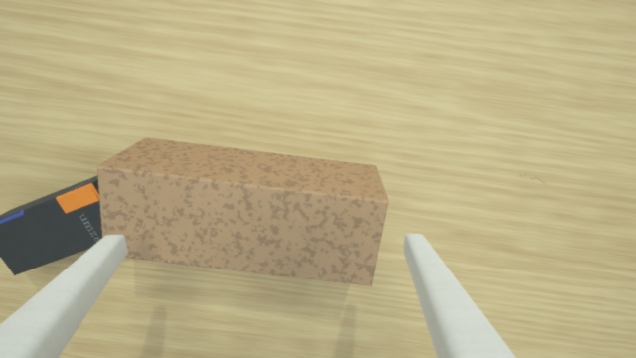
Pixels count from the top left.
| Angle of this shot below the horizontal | 70° |
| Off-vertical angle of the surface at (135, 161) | 0° |
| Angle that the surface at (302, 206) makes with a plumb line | 90° |
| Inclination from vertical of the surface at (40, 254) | 90° |
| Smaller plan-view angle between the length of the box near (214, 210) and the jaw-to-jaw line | 7° |
